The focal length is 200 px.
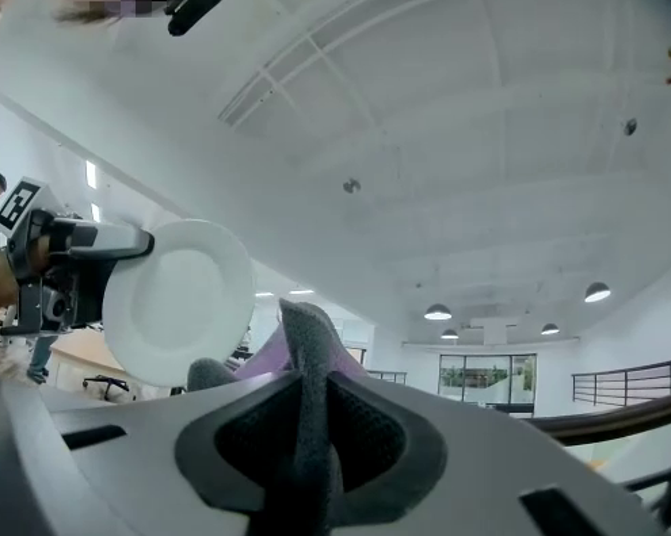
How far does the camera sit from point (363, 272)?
433.7cm

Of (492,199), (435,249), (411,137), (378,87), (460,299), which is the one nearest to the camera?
(378,87)

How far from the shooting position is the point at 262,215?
8.199 feet

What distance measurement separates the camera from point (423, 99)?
1.83 m

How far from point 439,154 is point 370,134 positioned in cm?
95.7

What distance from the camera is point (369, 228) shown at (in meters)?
3.91

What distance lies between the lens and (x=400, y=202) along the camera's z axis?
127.83 inches

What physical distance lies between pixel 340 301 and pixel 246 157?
283.7 centimetres

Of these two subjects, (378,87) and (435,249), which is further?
(435,249)

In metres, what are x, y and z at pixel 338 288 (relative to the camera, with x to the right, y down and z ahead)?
(0.051, 0.386, 3.758)

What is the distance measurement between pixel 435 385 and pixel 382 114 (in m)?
7.96

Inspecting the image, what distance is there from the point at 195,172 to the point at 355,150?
1.98 metres

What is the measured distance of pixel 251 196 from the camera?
2.37 metres

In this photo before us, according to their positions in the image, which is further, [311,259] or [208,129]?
[311,259]

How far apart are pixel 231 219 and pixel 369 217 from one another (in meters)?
2.37

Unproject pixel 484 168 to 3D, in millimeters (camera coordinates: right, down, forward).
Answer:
(2088, -1381, 2399)

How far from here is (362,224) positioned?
3832 mm

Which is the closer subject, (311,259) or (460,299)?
(311,259)

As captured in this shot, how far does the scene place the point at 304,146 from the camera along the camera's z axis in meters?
2.54

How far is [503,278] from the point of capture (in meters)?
4.35

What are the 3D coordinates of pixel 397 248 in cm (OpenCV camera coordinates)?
(132.0, -41.8, 427.5)

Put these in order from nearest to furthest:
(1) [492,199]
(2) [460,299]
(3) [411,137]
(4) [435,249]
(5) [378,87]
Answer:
(5) [378,87] < (3) [411,137] < (1) [492,199] < (4) [435,249] < (2) [460,299]

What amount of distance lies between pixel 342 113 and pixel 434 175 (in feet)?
5.04
